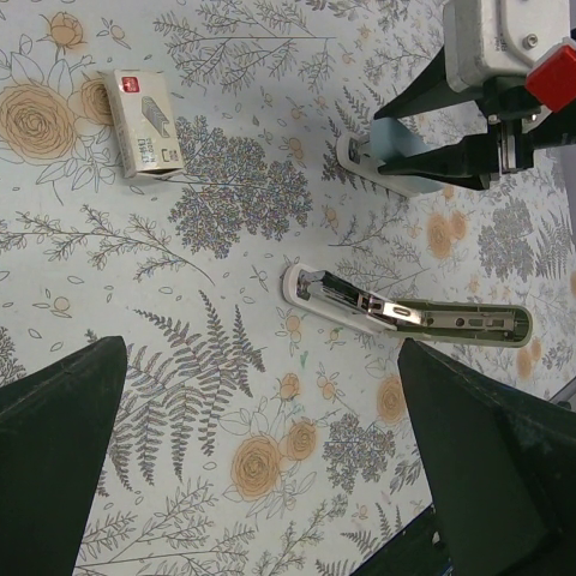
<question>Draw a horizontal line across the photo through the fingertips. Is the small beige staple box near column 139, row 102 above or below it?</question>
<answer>above</answer>
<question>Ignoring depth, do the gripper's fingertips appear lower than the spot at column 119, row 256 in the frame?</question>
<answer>yes</answer>
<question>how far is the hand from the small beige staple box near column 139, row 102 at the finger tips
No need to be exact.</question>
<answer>about 17 cm</answer>
